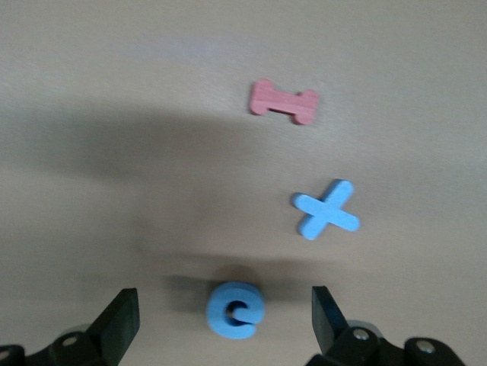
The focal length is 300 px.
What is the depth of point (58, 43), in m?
0.14
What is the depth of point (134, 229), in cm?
15.7
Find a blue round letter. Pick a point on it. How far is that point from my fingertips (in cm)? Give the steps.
Where the fingertips would meet: pixel (225, 291), depth ~ 16.4 cm
Blue round letter: pixel (234, 309), depth ~ 16.3 cm
Ahead = object depth - fingertip depth = 16.3 - 16.4 = -0.1 cm
Right of the fingertips ~ 0.5 cm
Down from the fingertips ~ 1.0 cm
Straight-line distance = sqrt(ahead**2 + right**2 + down**2) = sqrt((-0.1)**2 + 0.5**2 + 1.0**2) = 1.1 cm
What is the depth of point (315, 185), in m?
0.16
